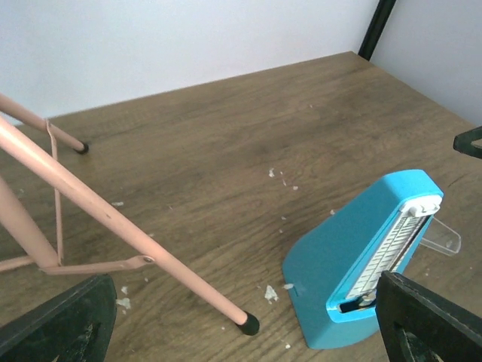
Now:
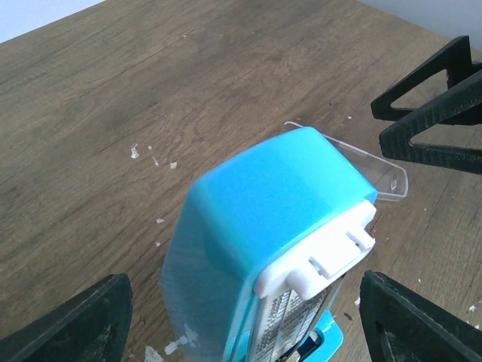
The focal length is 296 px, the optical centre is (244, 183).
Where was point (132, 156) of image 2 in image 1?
[270, 175]
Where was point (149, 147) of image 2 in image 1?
[281, 172]
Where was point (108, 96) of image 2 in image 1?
[257, 134]
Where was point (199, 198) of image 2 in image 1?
[386, 179]
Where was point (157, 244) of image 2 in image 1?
[280, 231]
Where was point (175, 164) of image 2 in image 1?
[296, 187]
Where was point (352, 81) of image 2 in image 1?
[430, 166]
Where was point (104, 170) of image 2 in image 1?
[251, 178]
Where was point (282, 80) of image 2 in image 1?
[376, 152]
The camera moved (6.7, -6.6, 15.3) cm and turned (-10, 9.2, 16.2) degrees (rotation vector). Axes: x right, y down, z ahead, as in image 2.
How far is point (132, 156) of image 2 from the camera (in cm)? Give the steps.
Same point in image 1: (270, 175)
Lens distortion: small
With the camera's turn undone = (270, 175) rotated by (10, -9.2, -16.2) degrees = (212, 123)
Shift in x = 212 - 132 = 80 px
Pixels from centre = 212 - 244 = -32 px
Depth = (focal length × move right - pixels from centre × move ahead) / shift = (296 × 6.7 - (-32) × 15.3) / 80 = (1983.2 - (-489.6)) / 80 = 2472.8 / 80 = 30.9 cm
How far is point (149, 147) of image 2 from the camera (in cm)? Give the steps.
Same point in image 1: (281, 172)
Lens distortion: small
With the camera's turn undone = (281, 172) rotated by (10, -9.2, -16.2) degrees = (222, 117)
Shift in x = 222 - 149 = 73 px
Pixels from centre = 222 - 244 = -22 px
Depth = (focal length × move right - pixels from centre × move ahead) / shift = (296 × 6.7 - (-22) × 15.3) / 73 = (1983.2 - (-336.6)) / 73 = 2319.8 / 73 = 31.8 cm
